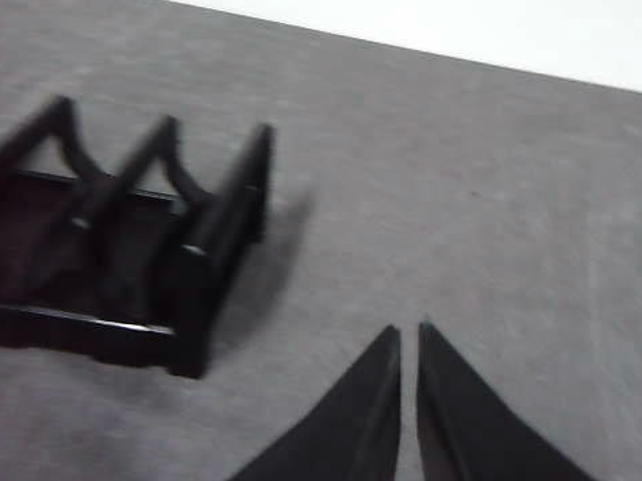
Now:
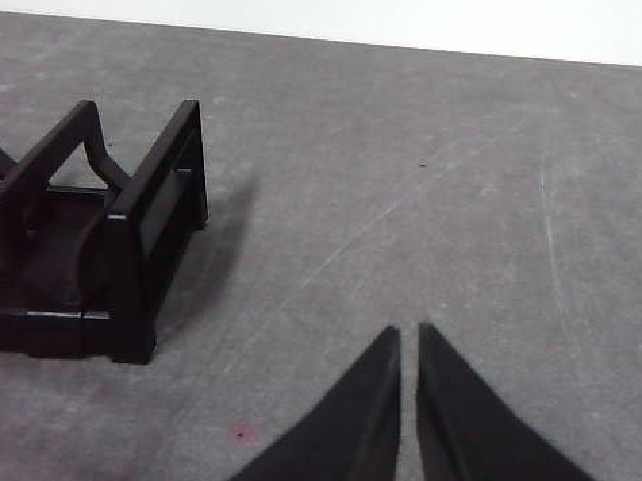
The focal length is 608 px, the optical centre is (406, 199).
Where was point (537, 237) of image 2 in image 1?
[580, 284]
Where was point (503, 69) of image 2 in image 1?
[562, 93]
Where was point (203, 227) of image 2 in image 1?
[259, 240]
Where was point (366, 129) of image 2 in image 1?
[422, 148]
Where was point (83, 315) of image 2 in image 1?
[148, 328]
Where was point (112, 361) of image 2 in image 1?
[169, 373]
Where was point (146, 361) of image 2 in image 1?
[199, 375]
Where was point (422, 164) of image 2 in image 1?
[474, 192]
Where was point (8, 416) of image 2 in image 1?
[74, 417]
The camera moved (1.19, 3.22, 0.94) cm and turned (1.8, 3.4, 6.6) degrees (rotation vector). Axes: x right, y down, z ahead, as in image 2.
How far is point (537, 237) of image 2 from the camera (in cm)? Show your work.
In image 1: (580, 284)
Lens distortion: small
Corrected for the turn = (580, 284) rotated by (-1.8, -3.4, -6.6) degrees = (552, 284)
Disparity in y = 284 − 237 = 47 px
Pixels from centre = 284 − 199 = 85 px
Depth = (focal length × move down − pixels from centre × move ahead) ÷ disparity = (608 × 3.22 − 85 × 0.94) ÷ 47 = (1957.76 − 79.9) ÷ 47 = 1877.86 ÷ 47 = 40.0 cm
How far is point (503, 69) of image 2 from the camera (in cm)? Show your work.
In image 1: (562, 93)
Lens distortion: small
Corrected for the turn = (562, 93) rotated by (-1.8, -3.4, -6.6) degrees = (512, 99)
Disparity in y = 99 − 69 = 30 px
Pixels from centre = 99 − 199 = -100 px
Depth = (focal length × move down − pixels from centre × move ahead) ÷ disparity = (608 × 3.22 − (-100) × 0.94) ÷ 30 = (1957.76 − (-94)) ÷ 30 = 2051.76 ÷ 30 = 68.4 cm
